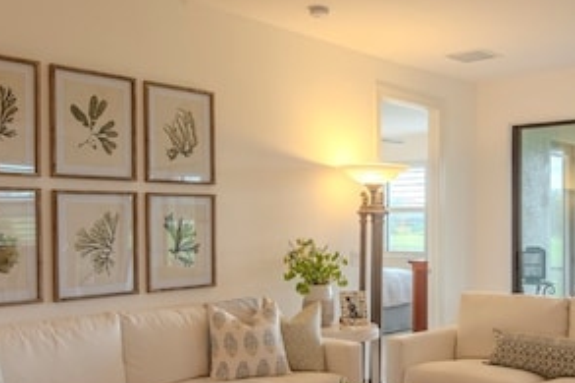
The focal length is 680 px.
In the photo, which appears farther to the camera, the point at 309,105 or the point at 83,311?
the point at 309,105

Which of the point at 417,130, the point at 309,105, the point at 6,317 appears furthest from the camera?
the point at 417,130

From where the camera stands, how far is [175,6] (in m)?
4.29

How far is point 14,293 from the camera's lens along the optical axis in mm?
3543

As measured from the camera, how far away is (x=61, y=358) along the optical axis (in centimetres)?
334

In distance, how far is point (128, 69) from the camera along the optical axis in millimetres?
4072

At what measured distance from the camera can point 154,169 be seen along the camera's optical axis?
4.13 m

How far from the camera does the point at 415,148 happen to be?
9.20 meters

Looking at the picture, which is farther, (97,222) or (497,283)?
(497,283)

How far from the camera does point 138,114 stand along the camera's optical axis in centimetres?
409

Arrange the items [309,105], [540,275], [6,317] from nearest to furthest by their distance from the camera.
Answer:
[6,317], [309,105], [540,275]

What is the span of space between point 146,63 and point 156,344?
5.35ft

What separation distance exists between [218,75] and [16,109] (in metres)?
1.33

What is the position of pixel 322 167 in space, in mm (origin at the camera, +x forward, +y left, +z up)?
(5116, -277, 172)

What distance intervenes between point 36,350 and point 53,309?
1.44ft

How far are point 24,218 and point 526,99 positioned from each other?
4606mm

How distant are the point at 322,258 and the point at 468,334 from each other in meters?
1.12

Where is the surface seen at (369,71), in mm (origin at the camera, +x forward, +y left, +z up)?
(5500, -677, 960)

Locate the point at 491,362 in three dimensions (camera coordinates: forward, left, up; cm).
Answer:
(398, -125, -104)

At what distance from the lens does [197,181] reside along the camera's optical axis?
14.3ft

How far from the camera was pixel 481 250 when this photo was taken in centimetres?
651

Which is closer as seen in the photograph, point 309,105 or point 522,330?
point 522,330

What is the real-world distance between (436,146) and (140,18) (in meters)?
3.09
